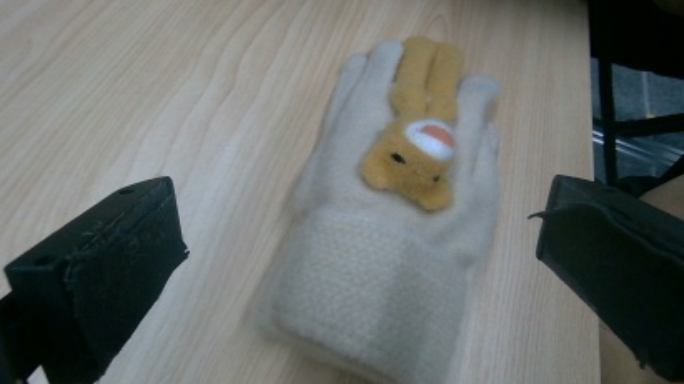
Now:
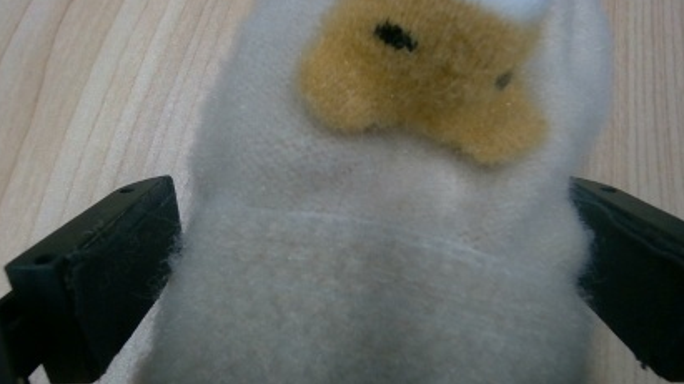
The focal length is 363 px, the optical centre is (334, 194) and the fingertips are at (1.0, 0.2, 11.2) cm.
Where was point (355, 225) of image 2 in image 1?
[377, 223]
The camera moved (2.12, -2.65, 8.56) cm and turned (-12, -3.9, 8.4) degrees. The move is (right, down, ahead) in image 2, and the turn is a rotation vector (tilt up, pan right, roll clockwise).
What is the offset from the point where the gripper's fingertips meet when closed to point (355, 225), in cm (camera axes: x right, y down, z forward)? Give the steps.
Match in image 1: (377, 223)
Lens distortion: small
With the camera's turn undone = (377, 223) rotated by (12, 3.9, -8.4) degrees = (401, 138)
Disparity in y = 138 - 225 = -87 px
Pixels from centre = 138 - 194 = -56 px
Depth = (focal length × move down - pixels from centre × move ahead) / disparity = (363 × (-2.65) - (-56) × 8.56) / (-87) = (-961.95 - (-479.36)) / (-87) = -482.59 / (-87) = 5.5 cm
Right of the camera = (x - centre x) × depth / focal length = (355 - 334) × 5.5 / 363 = 0.3 cm
Down from the camera = (y - centre y) × depth / focal length = (225 - 194) × 5.5 / 363 = 0.5 cm
From the fingertips = (right, down, depth) - fingertips = (0.3, 0.5, 5.5) - (1.0, 0.2, 11.2) = (-0.7, 0.3, -5.7) cm
Would the fingertips close on that exact spot? no
